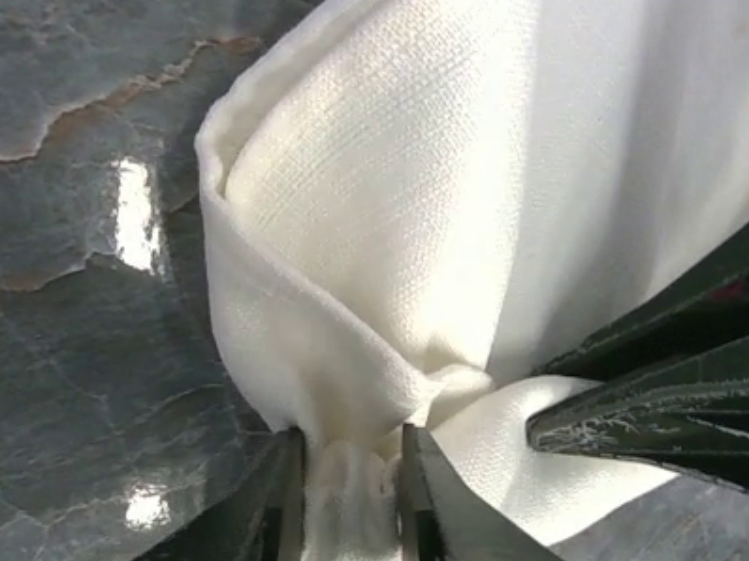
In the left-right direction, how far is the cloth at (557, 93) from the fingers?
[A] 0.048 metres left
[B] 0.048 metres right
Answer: B
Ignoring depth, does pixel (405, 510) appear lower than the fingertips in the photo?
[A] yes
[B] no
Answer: A
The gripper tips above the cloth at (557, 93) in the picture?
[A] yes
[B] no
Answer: B
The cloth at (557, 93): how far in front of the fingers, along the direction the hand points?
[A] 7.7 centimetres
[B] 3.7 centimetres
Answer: A
